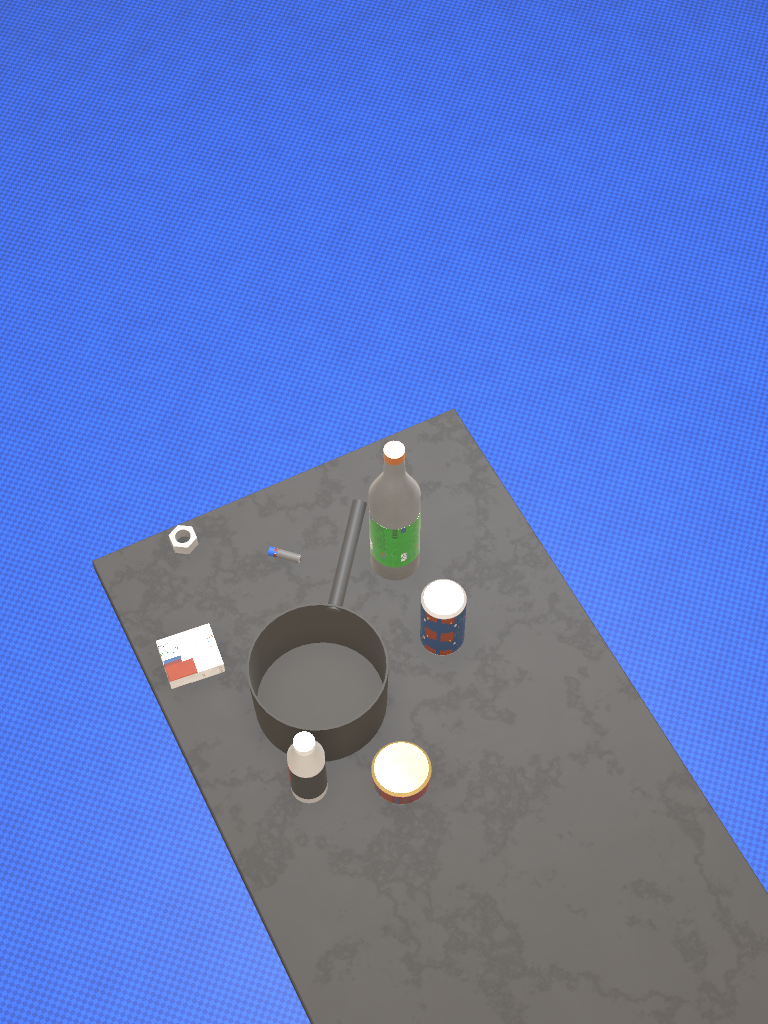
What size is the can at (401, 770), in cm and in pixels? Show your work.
True span ≈ 8.8 cm
Endpoints: (401, 741), (401, 803)
Apparent span = 803 - 741 = 62 px
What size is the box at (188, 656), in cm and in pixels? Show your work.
True span ≈ 8.0 cm
Endpoints: (164, 665), (216, 647)
Apparent span = sqrt((216 - 164)^2 + (665 - 647)^2) = 55 px
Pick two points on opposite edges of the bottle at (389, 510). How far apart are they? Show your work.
True span ≈ 7.4 cm
Endpoints: (369, 510), (420, 510)
Apparent span = 420 - 369 = 51 px
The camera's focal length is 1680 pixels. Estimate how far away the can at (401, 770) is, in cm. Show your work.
Distance from the camera = focal length * true span / apparent span = 1680 * 8.8 / 62 = 238.5 cm
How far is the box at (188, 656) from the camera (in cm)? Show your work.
Distance from the camera = focal length * true span / apparent span = 1680 * 8.0 / 55 = 244.4 cm
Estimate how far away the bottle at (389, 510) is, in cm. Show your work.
Distance from the camera = focal length * true span / apparent span = 1680 * 7.4 / 51 = 243.8 cm
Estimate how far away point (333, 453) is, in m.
3.563
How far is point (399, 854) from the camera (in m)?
2.335
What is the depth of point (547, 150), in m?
4.019
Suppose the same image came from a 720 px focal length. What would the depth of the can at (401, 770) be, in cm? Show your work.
Distance from the camera = focal length * true span / apparent span = 720 * 8.8 / 62 = 102.2 cm
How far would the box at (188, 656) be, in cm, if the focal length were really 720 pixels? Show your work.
Distance from the camera = focal length * true span / apparent span = 720 * 8.0 / 55 = 104.7 cm
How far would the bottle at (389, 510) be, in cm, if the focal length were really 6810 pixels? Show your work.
Distance from the camera = focal length * true span / apparent span = 6810 * 7.4 / 51 = 988.1 cm
